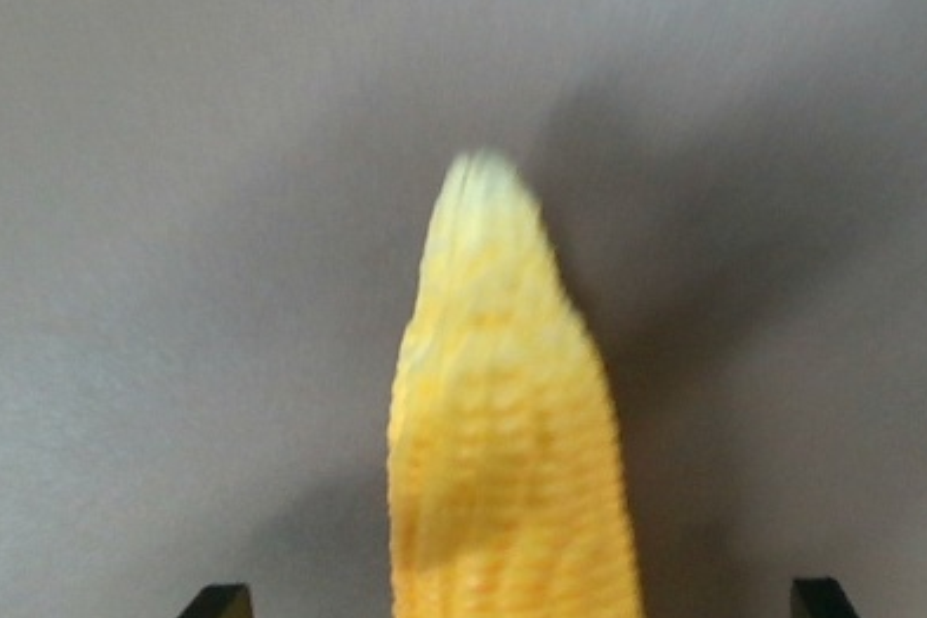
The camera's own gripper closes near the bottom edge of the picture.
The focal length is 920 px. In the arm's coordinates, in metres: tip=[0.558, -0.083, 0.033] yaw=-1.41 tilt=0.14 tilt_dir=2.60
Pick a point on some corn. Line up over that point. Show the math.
Corn: pixel (515, 498)
Where the gripper would land: (526, 591)
Offset right in the image: about -0.001 m
Offset up in the image: about 0.016 m
Image right, in the arm's axes = (cos(yaw), sin(yaw)) = (cos(-1.41), sin(-1.41)) = (0.160, -0.987)
Image up, in the arm's axes = (-sin(yaw), cos(yaw)) = (0.987, 0.160)
Move = offset right * image right + offset up * image up = -0.001 * (0.160, -0.987) + 0.016 * (0.987, 0.160) = (0.016, 0.004) m
Target = tip + move = (0.558, -0.083) + (0.016, 0.004) = (0.574, -0.079) m
Distance to move = sqrt(0.016^2 + 0.004^2) = 0.016 m
Lined up before moving (within 0.02 m)? 0.016 < 0.02, so yes
